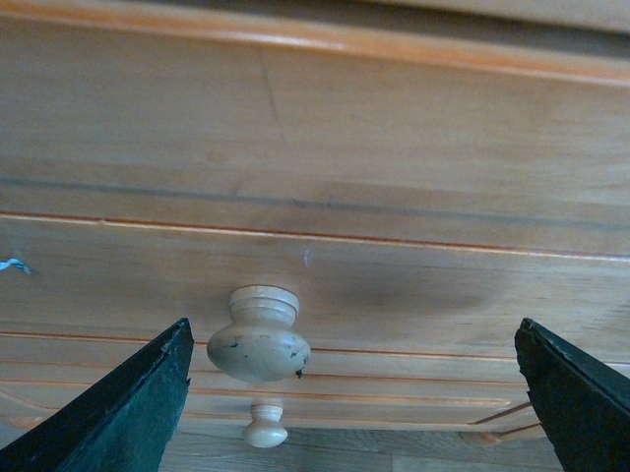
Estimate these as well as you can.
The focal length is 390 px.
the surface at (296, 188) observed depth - 6.7 cm
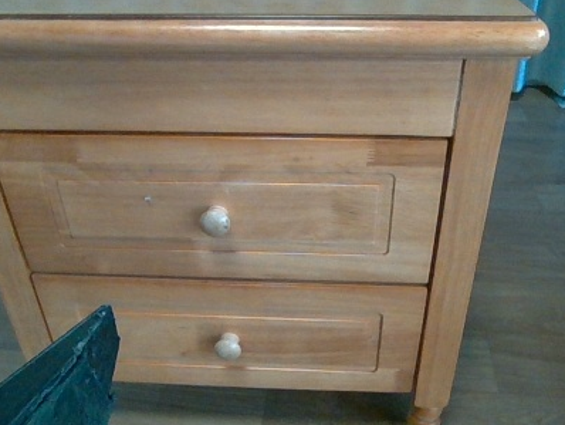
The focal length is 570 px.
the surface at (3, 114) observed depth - 44.3 cm
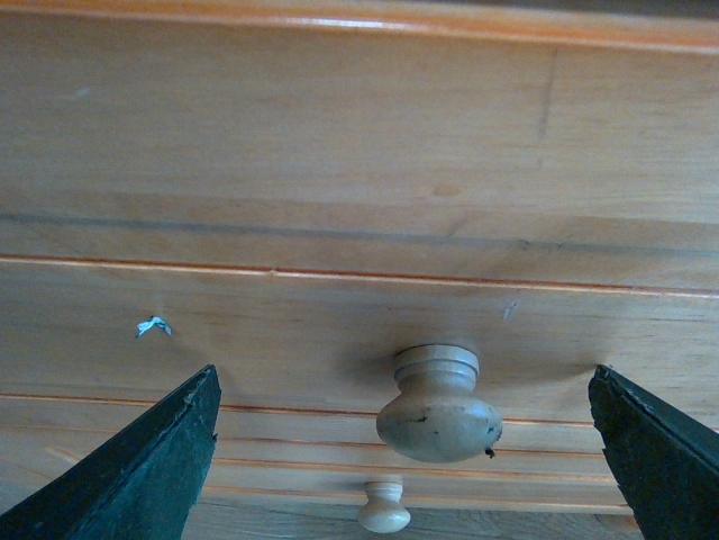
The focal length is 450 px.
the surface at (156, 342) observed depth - 9.6 cm
